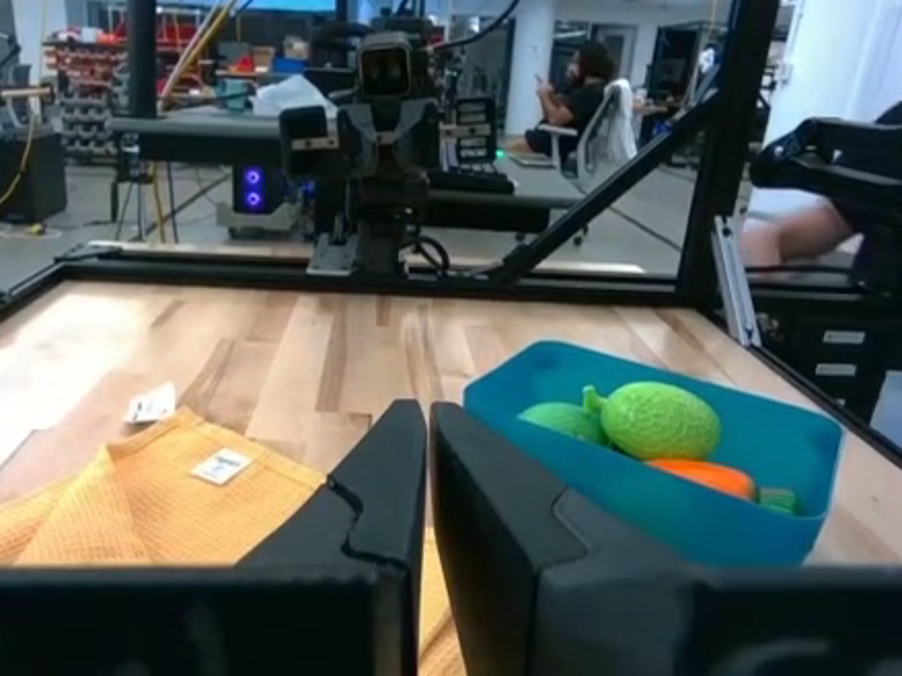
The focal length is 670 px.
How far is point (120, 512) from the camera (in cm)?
36.0
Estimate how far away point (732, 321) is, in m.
0.681
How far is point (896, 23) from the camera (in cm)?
285.2
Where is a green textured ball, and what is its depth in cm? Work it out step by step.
Location: (658, 422)
Endpoints: (600, 421), (720, 421)
Apparent size = 720 − 600 = 120 px
Physical size ≈ 7.1 cm
Distance = focal length × physical size / apparent size = 670 × 7.1 / 120 = 39.6 cm
